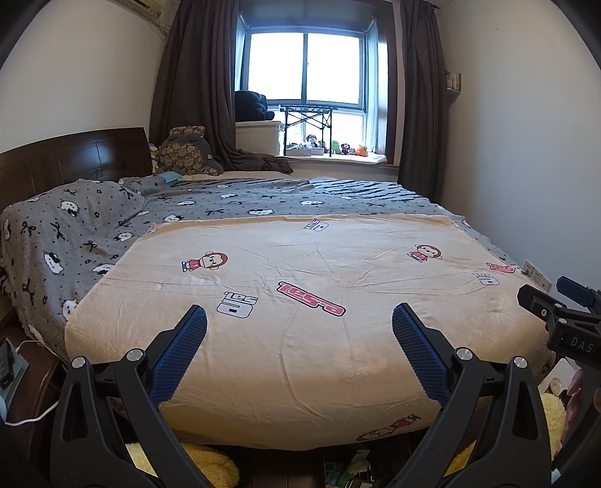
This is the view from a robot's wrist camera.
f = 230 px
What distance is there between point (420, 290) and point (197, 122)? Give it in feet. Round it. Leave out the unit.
6
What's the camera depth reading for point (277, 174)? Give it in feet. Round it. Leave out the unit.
6
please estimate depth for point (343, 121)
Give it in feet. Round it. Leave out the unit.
8
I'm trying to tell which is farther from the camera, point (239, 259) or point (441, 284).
point (239, 259)
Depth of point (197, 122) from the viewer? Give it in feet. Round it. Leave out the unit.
5
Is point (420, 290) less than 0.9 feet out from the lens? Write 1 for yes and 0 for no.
0
